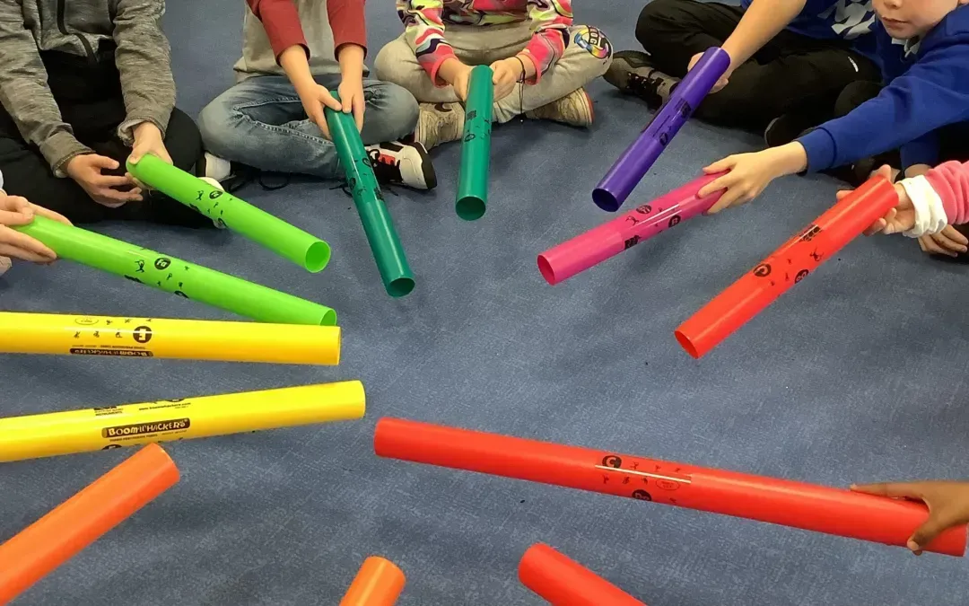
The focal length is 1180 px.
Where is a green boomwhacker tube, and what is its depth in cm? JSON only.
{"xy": [177, 276], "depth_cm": 146.2}
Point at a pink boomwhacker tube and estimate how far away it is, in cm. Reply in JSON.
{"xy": [626, 231], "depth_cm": 155.3}
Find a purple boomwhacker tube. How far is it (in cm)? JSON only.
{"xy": [660, 130], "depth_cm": 171.3}
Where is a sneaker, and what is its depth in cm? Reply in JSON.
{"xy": [640, 77], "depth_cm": 221.8}
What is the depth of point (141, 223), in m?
1.85
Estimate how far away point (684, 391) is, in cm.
155.4
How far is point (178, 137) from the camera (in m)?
1.89
